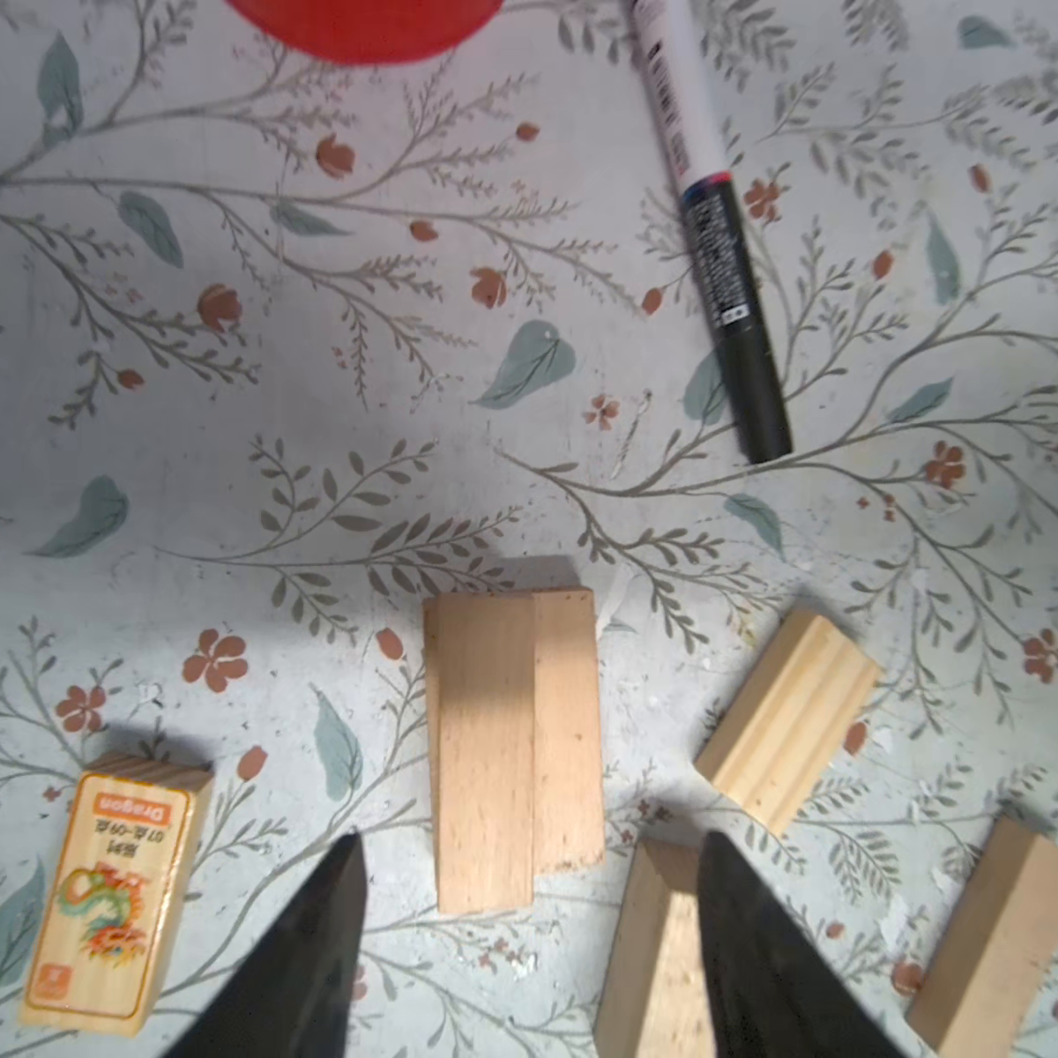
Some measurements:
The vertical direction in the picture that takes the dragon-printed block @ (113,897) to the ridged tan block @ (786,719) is up.
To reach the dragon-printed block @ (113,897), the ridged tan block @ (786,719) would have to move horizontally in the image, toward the left.
